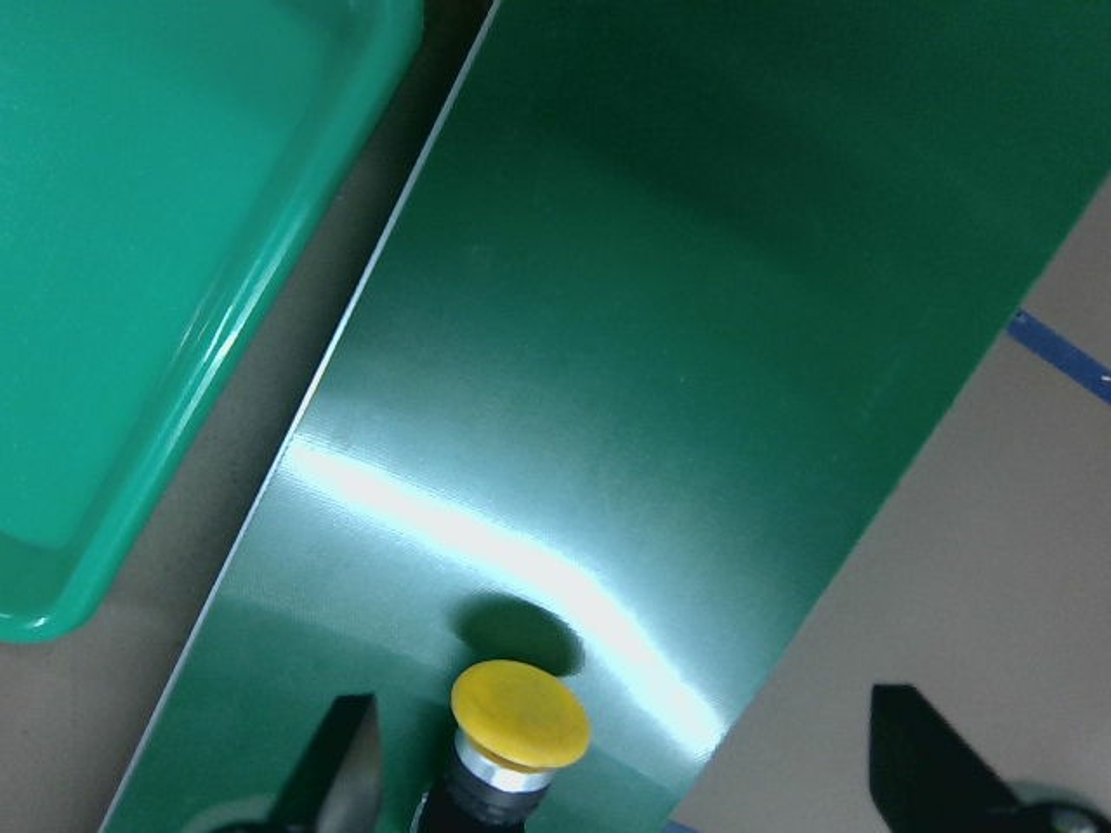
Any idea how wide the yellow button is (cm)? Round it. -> 4
